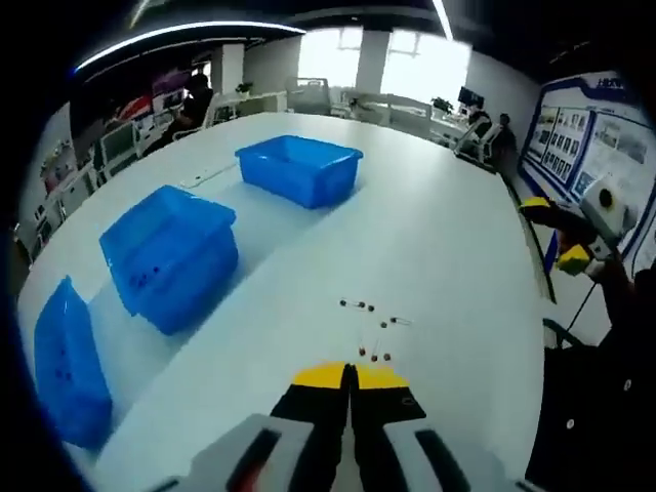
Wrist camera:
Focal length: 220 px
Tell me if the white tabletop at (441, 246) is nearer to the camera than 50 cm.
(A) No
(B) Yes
(B) Yes
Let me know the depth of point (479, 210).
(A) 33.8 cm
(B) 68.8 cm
(A) 33.8 cm
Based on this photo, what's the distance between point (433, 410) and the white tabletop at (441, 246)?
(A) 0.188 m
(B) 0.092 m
(A) 0.188 m
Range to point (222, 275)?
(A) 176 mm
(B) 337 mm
(A) 176 mm
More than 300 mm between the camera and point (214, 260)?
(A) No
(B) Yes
(A) No
